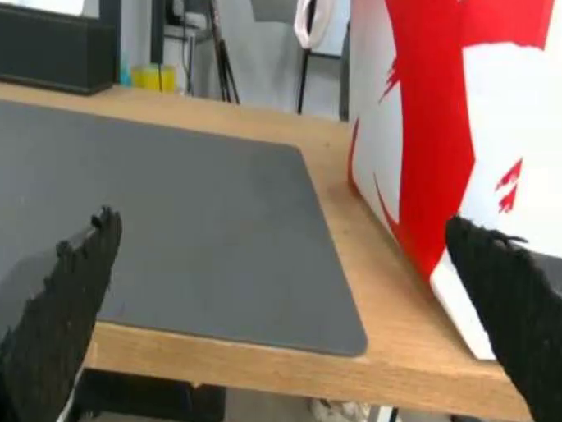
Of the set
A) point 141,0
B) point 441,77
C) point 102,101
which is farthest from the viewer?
point 141,0

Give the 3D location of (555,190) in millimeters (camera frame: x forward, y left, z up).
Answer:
(219, -145, 8)

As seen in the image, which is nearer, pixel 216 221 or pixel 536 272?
pixel 536 272

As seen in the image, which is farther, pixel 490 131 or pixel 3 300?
pixel 490 131

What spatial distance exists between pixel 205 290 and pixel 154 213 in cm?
10.5

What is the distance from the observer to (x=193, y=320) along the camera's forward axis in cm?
23.9

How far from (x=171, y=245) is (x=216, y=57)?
248.9 cm

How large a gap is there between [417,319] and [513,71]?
130 millimetres

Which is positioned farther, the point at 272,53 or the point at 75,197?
the point at 272,53

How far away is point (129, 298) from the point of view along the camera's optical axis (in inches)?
9.60

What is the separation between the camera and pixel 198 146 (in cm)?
52.3

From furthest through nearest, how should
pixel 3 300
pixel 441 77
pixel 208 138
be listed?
pixel 208 138 > pixel 441 77 > pixel 3 300

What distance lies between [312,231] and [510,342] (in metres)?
0.269

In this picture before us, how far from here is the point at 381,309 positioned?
28.0 cm

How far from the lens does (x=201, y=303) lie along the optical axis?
0.254 meters

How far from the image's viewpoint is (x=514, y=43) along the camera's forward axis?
0.213 metres

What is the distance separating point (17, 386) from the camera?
74 millimetres

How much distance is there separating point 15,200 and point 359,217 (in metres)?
0.323

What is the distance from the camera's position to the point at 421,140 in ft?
0.900

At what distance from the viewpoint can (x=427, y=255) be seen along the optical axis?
0.277m

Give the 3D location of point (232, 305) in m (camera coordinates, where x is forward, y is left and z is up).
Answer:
(0.258, 0.033, -0.047)

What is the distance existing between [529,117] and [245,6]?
2.885 meters

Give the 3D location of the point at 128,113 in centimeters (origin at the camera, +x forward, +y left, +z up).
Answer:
(61.1, 24.2, 11.4)
